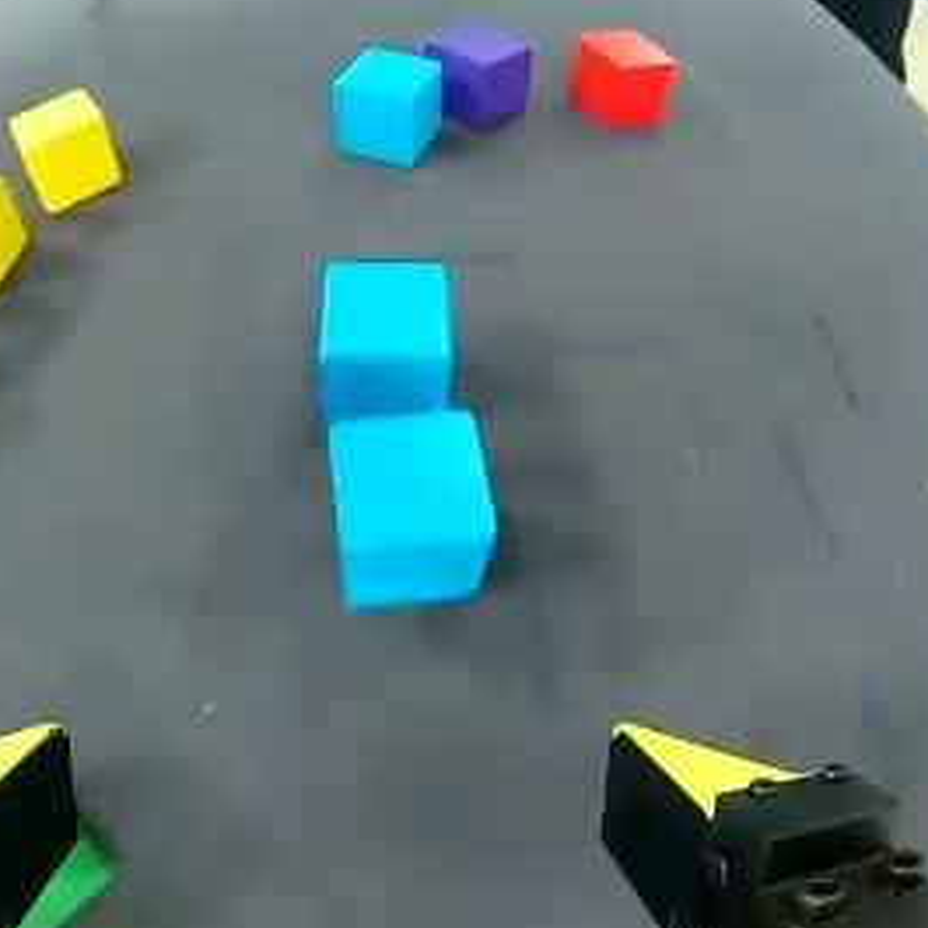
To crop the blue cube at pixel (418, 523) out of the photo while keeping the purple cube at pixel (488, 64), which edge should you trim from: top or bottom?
Bottom.

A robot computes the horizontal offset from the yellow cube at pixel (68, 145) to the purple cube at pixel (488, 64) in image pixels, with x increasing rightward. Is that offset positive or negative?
Positive.

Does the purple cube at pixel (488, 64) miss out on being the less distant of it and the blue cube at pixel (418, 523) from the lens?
Yes.

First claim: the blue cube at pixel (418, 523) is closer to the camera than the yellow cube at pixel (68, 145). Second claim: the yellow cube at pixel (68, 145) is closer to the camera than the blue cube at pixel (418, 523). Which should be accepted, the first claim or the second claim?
The first claim.

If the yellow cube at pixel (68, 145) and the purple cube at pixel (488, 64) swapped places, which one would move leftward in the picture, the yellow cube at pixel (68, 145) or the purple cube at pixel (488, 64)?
The purple cube.

